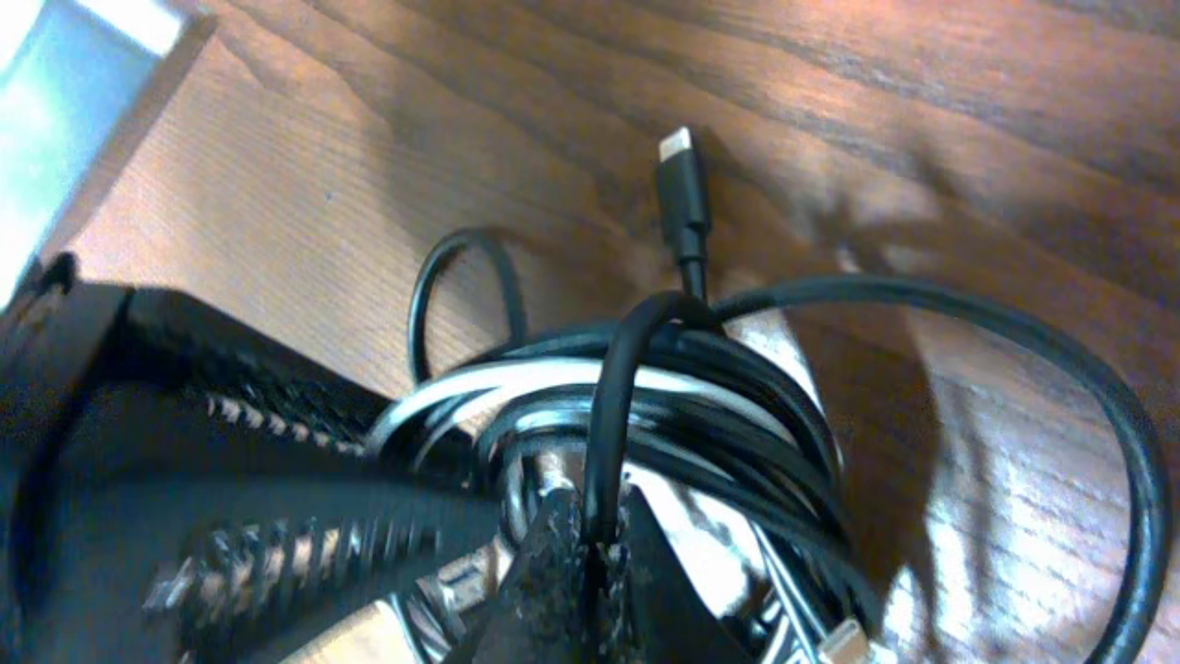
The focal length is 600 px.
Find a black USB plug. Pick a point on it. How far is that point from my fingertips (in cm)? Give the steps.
Where the fingertips would meet: pixel (583, 549), depth: about 9.5 cm
Black USB plug: pixel (686, 220), depth: about 12.2 cm
Ahead = object depth - fingertip depth = 12.2 - 9.5 = 2.7 cm
Right of the fingertips: about 2.1 cm
Down from the fingertips: about -5.7 cm
Straight-line distance = sqrt(ahead^2 + right^2 + down^2) = sqrt(2.7^2 + 2.1^2 + (-5.7)^2) = 6.6 cm
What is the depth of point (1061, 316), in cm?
9.5
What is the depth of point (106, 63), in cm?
6.5
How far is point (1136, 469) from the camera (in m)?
0.092
